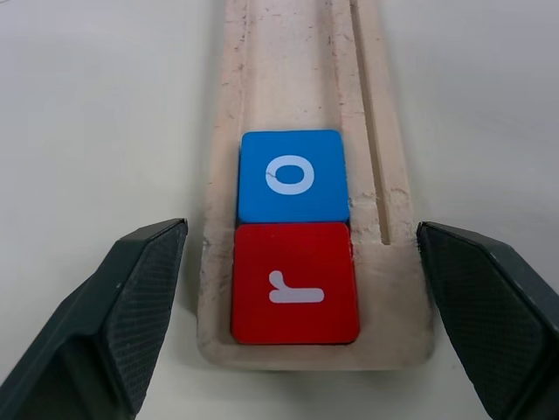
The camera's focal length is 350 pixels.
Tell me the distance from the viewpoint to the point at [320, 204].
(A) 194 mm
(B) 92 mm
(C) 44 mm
(B)
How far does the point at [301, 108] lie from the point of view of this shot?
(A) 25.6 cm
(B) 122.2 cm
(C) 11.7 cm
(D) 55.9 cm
(C)
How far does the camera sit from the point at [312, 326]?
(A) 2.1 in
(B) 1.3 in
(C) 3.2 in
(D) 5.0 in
(C)
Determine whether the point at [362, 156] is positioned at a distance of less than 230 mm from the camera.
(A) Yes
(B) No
(A)
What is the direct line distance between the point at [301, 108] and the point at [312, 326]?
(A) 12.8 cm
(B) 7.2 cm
(B)
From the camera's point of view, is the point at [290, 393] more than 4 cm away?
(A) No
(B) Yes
(B)
